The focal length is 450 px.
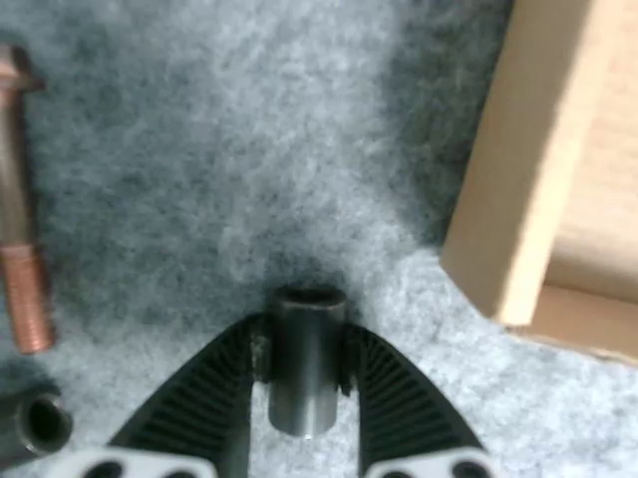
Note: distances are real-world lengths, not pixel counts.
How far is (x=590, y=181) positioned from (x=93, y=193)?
12.4cm

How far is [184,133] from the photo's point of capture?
0.358 feet

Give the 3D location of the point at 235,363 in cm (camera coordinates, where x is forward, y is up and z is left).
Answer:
(10.0, -2.8, 2.1)

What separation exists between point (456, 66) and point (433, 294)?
0.056m

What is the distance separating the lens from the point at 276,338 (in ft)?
0.358

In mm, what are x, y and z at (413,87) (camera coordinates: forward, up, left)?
(107, 36, -19)

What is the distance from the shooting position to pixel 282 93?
4.21 inches

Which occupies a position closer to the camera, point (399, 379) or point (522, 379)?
point (399, 379)

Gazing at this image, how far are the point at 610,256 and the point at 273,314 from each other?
8.7cm

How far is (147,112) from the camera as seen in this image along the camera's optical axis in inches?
4.26

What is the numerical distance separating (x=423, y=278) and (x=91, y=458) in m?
0.080

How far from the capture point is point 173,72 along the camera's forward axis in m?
0.106

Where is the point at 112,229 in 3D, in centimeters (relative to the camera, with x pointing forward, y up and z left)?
(11.4, 0.3, 5.6)

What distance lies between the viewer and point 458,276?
0.101m

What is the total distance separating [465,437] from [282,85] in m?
0.085

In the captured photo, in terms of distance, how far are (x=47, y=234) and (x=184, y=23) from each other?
63 mm

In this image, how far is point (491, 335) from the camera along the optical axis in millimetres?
119

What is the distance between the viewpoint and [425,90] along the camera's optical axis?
0.107 metres

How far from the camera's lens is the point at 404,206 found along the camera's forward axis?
0.112m
